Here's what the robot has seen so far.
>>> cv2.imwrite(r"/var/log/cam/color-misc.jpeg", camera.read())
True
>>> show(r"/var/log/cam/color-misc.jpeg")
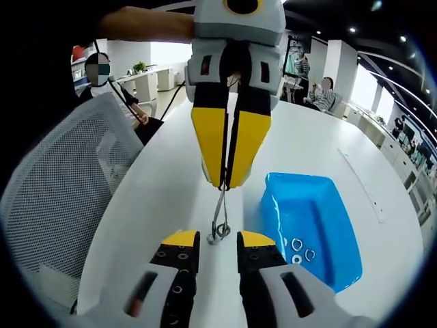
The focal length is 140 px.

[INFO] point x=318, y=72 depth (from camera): 2768mm.
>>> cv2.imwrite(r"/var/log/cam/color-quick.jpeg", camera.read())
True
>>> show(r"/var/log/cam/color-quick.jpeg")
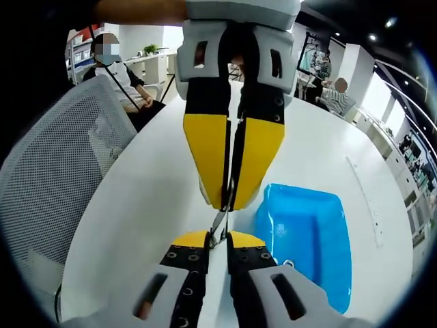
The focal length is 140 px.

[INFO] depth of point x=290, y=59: 66mm.
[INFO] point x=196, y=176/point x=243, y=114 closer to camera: Point x=243, y=114.
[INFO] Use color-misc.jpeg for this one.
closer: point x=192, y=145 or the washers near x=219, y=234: The washers near x=219, y=234.
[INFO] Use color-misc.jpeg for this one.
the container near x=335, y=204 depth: 160mm.
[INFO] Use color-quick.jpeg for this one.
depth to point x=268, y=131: 65mm.
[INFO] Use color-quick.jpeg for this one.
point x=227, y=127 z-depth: 67mm.
